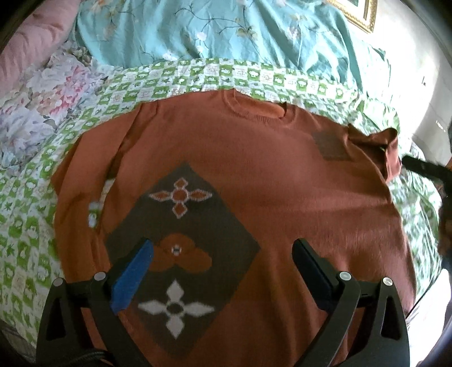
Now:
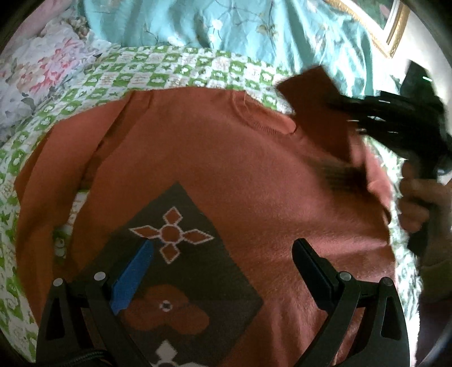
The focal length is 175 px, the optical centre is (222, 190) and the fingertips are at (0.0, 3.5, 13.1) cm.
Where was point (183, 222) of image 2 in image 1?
[189, 186]
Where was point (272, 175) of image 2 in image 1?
[265, 150]
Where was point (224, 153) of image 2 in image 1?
[221, 138]
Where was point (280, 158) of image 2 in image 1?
[272, 137]
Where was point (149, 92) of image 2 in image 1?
[155, 102]
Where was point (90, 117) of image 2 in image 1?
[109, 127]
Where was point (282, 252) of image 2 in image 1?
[277, 207]
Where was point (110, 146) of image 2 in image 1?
[129, 144]
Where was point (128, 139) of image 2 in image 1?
[143, 138]
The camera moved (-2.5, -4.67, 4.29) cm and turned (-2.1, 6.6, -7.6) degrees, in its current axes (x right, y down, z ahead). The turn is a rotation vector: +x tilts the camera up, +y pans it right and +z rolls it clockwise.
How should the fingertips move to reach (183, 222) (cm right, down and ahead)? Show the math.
In image 1: (189, 186)
Lens distortion: small
Without the rotation = (189, 186) rotated by (2.1, -6.6, 7.6) degrees = (169, 174)
Parallax in y = 174 − 222 = -48 px
Pixels from centre = 174 − 190 = -16 px
Depth = (focal length × move down − pixels from centre × move ahead) ÷ parallax = (175 × (-4.67) − (-16) × 4.29) ÷ (-48) = (-817.25 − (-68.64)) ÷ (-48) = -748.61 ÷ (-48) = 15.6 cm
Right of the camera ≈ -3.6 cm
Down from the camera ≈ 3.0 cm
Offset = (right, down, depth) − fingertips = (-3.6, 3.0, 15.6) − (0.0, 3.5, 13.1) = (-3.6, -0.5, 2.5) cm
Would the fingertips close on that exact spot? no
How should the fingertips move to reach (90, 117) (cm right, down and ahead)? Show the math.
In image 1: (109, 127)
Lens distortion: too large to triangulate
Depth by eye ≈ 16.2 cm
Right of the camera ≈ -17.0 cm
Down from the camera ≈ -9.4 cm
Offset = (right, down, depth) − fingertips = (-17.0, -9.4, 16.2) − (0.0, 3.5, 13.1) = (-17.0, -12.9, 3.1) cm
Would the fingertips close on that exact spot? no
